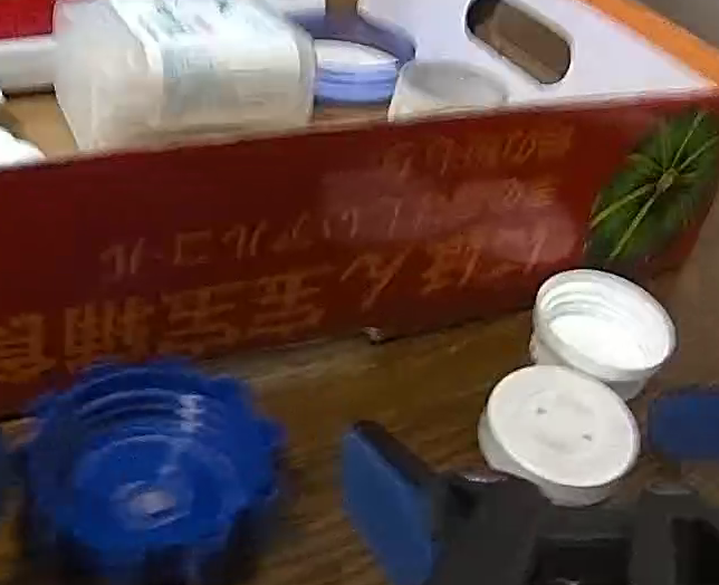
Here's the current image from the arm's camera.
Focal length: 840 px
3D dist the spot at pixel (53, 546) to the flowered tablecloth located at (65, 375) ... No flowered tablecloth in view
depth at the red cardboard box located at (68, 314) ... 164 millimetres
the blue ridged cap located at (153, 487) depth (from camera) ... 153 millimetres
